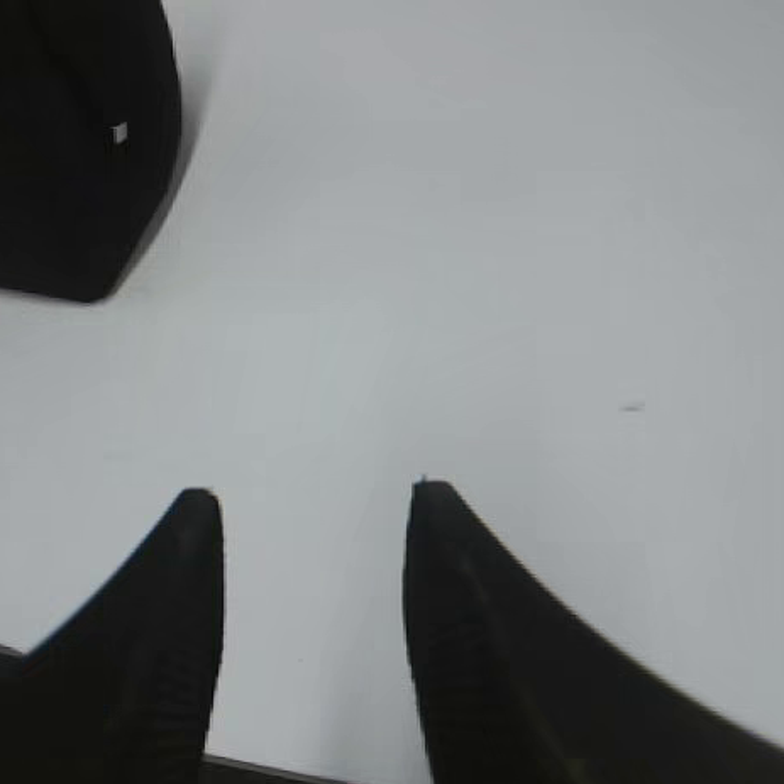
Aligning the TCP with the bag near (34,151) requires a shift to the left.
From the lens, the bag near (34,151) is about 368 millimeters away.
